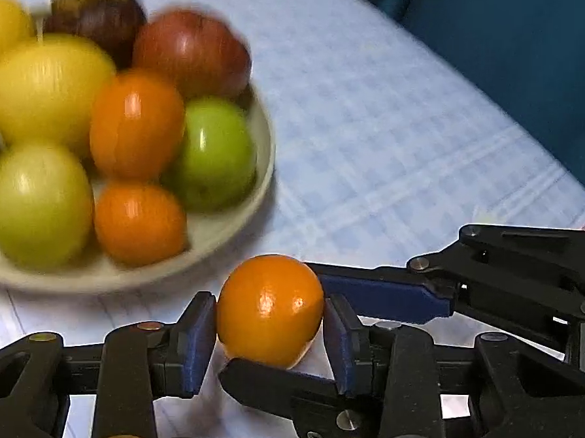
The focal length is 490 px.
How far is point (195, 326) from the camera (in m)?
0.115
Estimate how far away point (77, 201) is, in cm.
17.5
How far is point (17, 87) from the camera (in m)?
0.181
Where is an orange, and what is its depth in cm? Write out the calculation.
Pixel: (270, 302)
Endpoints: (258, 362), (281, 255)
Size in pixels = √((281 - 258)² + (362 - 255)²) = 109 px
True size ≈ 3.5 cm
Distance from the camera = focal length · true size / size in pixels = 490 · 3.5 / 109 = 15.7 cm
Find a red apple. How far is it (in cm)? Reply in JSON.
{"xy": [194, 49], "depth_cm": 22.3}
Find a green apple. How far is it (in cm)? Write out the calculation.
Pixel: (212, 173)
Endpoints: (198, 211), (231, 102)
Size in pixels = √((231 - 198)² + (211 - 102)²) = 114 px
True size ≈ 5.1 cm
Distance from the camera = focal length · true size / size in pixels = 490 · 5.1 / 114 = 21.9 cm
